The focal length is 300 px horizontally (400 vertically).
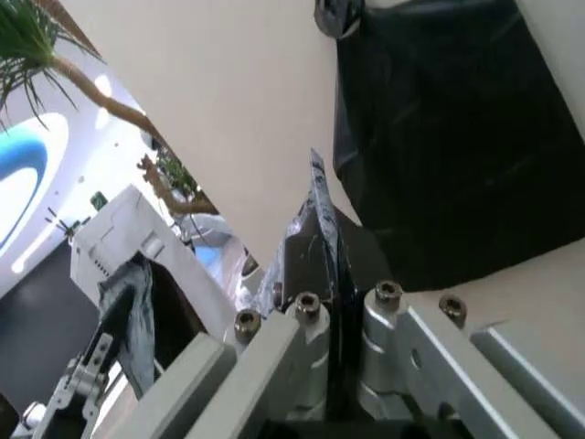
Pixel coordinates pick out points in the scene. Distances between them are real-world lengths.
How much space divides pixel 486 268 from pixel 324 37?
0.376m

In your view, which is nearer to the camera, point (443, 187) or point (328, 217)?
point (328, 217)

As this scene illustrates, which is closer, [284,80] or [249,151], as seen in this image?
[284,80]

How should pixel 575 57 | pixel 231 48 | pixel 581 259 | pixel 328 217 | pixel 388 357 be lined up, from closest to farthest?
pixel 388 357 < pixel 328 217 < pixel 575 57 < pixel 581 259 < pixel 231 48

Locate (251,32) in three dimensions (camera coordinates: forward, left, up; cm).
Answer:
(52.5, 6.7, 25.1)

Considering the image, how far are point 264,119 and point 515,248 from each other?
1.506 ft

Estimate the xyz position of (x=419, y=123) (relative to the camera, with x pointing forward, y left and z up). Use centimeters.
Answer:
(41.8, -18.4, 10.4)

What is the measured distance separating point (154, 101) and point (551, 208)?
30.87 inches

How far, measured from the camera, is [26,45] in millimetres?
1064

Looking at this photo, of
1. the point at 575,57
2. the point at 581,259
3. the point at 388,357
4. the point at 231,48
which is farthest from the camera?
the point at 231,48

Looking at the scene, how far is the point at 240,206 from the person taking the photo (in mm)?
774

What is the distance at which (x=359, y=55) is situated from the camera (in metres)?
0.415

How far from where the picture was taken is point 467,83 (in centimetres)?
36.8

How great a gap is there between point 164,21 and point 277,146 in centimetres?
29.6

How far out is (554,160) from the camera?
0.362m

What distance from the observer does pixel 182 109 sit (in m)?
0.692

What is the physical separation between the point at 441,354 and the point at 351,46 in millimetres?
409

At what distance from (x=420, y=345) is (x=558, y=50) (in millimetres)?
421

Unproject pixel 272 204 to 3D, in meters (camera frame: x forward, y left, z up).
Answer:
(0.715, 0.040, 0.030)

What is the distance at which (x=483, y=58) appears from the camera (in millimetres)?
349

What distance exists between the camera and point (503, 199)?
1.340ft

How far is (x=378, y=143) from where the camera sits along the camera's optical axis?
0.462 meters

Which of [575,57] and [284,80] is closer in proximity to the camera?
[575,57]
